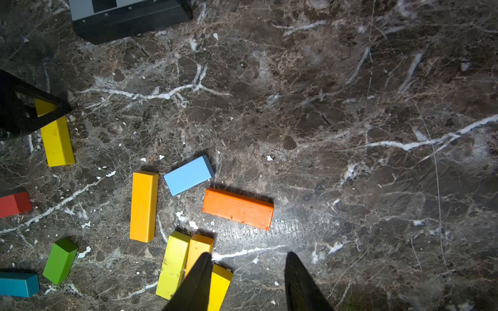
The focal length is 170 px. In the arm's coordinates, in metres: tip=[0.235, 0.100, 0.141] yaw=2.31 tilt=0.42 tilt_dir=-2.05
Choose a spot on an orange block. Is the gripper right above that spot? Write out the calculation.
Orange block: pixel (248, 211)
Spot straight below the gripper: (263, 193)
Offset right in the image ≈ -0.018 m
Offset up in the image ≈ -0.018 m
Image right, in the arm's axes = (cos(yaw), sin(yaw)) = (cos(2.31), sin(2.31)) = (-0.674, 0.739)
Image up, in the arm's axes = (-sin(yaw), cos(yaw)) = (-0.739, -0.674)
Move = offset right · image right + offset up · image up = -0.018 · (-0.674, 0.739) + (-0.018) · (-0.739, -0.674) = (0.025, -0.001) m
New position = tip + move = (0.235, 0.100) + (0.025, -0.001) = (0.260, 0.099) m
Length of the move = √(0.025² + (-0.001)²) = 0.025 m
Lined up (within 0.02 m)? 0.025 ≥ 0.02, so no
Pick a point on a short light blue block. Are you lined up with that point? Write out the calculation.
Short light blue block: pixel (196, 172)
Spot straight below the gripper: (263, 193)
Offset right in the image ≈ -0.083 m
Offset up in the image ≈ 0.025 m
Image right, in the arm's axes = (cos(yaw), sin(yaw)) = (cos(2.31), sin(2.31)) = (-0.674, 0.739)
Image up, in the arm's axes = (-sin(yaw), cos(yaw)) = (-0.739, -0.674)
Move = offset right · image right + offset up · image up = -0.083 · (-0.674, 0.739) + 0.025 · (-0.739, -0.674) = (0.037, -0.078) m
New position = tip + move = (0.235, 0.100) + (0.037, -0.078) = (0.272, 0.022) m
Length of the move = √(0.037² + (-0.078)²) = 0.086 m
Lined up (within 0.02 m)? 0.086 ≥ 0.02, so no
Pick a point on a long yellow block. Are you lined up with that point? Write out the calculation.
Long yellow block: pixel (144, 192)
Spot straight below the gripper: (263, 193)
Offset right in the image ≈ -0.156 m
Offset up in the image ≈ -0.002 m
Image right, in the arm's axes = (cos(yaw), sin(yaw)) = (cos(2.31), sin(2.31)) = (-0.674, 0.739)
Image up, in the arm's axes = (-sin(yaw), cos(yaw)) = (-0.739, -0.674)
Move = offset right · image right + offset up · image up = -0.156 · (-0.674, 0.739) + (-0.002) · (-0.739, -0.674) = (0.107, -0.114) m
New position = tip + move = (0.235, 0.100) + (0.107, -0.114) = (0.342, -0.014) m
Length of the move = √(0.107² + (-0.114)²) = 0.156 m
Lined up (within 0.02 m)? 0.156 ≥ 0.02, so no
